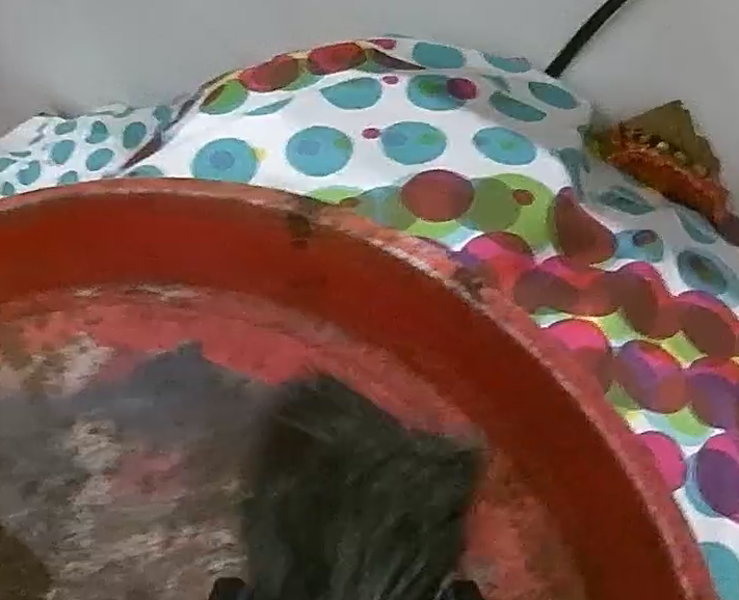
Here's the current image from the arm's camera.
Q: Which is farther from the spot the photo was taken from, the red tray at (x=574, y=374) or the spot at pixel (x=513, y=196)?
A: The spot at pixel (x=513, y=196).
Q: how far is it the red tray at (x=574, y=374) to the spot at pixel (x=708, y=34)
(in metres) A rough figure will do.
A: 0.19 m.
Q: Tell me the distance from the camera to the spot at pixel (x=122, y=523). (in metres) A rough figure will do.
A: 0.16 m.
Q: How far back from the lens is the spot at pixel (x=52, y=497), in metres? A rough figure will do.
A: 0.16 m.
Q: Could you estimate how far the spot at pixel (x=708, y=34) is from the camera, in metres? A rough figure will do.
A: 0.24 m.
